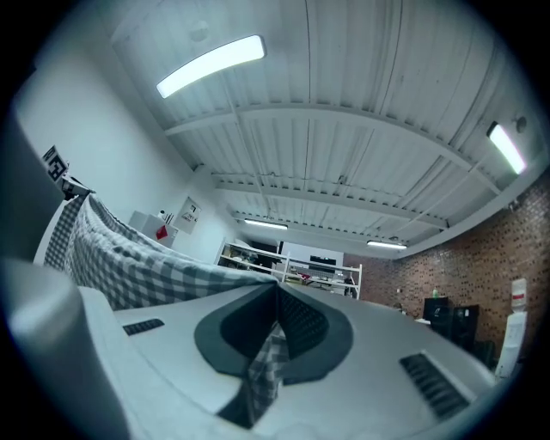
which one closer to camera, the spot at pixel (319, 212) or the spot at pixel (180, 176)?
The spot at pixel (180, 176)
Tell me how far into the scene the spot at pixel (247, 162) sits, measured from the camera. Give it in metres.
About 2.03m
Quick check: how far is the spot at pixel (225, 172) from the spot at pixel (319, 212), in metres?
About 2.19m
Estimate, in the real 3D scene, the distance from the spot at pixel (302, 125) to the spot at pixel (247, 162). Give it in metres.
About 1.10m
